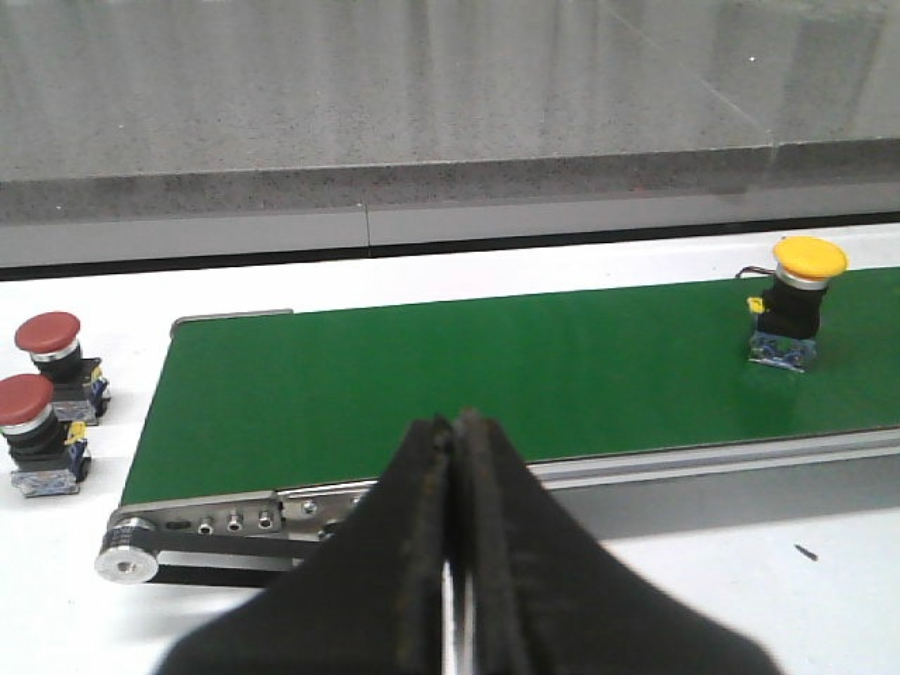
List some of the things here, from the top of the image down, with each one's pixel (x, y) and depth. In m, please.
yellow-capped black motor: [786, 314]; 0.405 m
green rectangular board: [246, 404]; 0.395 m

